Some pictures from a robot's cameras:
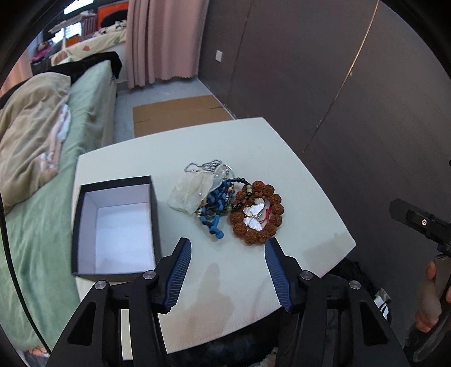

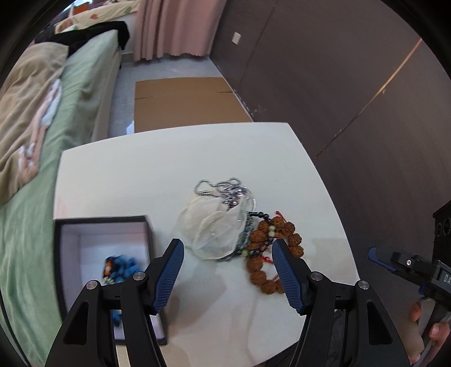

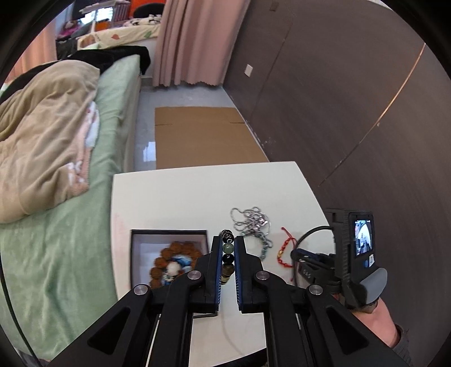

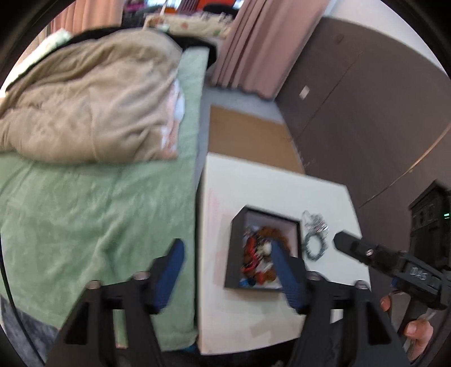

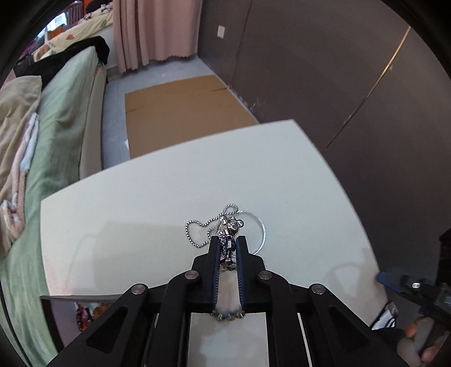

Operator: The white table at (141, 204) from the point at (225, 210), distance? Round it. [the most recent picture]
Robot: approximately 10 centimeters
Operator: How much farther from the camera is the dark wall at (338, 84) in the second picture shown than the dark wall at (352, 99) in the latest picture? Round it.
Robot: 7 centimeters
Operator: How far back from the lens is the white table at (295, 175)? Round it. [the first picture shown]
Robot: approximately 32 centimeters
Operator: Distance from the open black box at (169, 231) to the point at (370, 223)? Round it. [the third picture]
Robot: approximately 28 centimeters
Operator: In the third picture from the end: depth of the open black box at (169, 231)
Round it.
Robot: approximately 22 centimeters
